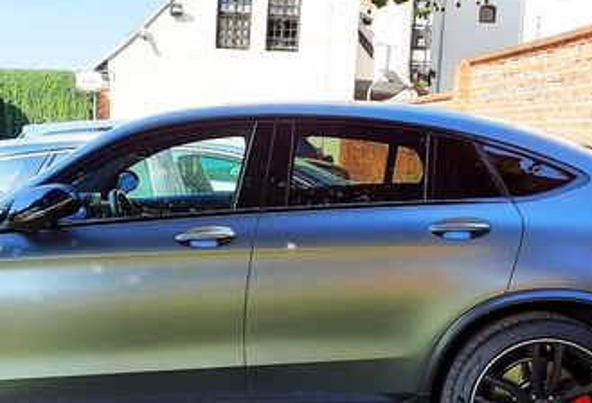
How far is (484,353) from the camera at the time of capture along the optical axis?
12.6 feet

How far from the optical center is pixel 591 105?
32.2ft

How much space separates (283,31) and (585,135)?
21.8 m

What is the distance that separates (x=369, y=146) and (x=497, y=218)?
0.65 metres

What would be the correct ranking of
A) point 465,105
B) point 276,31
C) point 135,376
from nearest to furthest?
point 135,376
point 465,105
point 276,31

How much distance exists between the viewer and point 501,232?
12.8 ft

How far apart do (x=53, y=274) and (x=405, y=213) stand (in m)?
1.56

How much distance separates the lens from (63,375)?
150 inches

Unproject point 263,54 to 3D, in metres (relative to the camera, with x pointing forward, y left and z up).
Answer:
(30.65, 1.12, 4.96)

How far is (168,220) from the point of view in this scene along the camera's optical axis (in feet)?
12.9

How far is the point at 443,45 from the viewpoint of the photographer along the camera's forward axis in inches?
1241

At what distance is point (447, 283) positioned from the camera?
12.7 ft

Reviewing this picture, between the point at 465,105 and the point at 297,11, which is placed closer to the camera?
the point at 465,105

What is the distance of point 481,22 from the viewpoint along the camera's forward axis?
31.7 meters

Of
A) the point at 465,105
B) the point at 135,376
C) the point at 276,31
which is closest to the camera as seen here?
the point at 135,376

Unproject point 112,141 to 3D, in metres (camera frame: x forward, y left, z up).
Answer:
(4.08, 0.84, 0.28)

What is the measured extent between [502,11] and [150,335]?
29265 mm

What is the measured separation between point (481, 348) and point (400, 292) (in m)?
0.42

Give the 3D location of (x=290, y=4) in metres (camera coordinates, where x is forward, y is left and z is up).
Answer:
(30.86, 0.21, 6.68)

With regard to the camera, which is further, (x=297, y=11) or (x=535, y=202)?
(x=297, y=11)

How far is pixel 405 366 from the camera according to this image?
153 inches

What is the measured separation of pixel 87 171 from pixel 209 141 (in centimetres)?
58
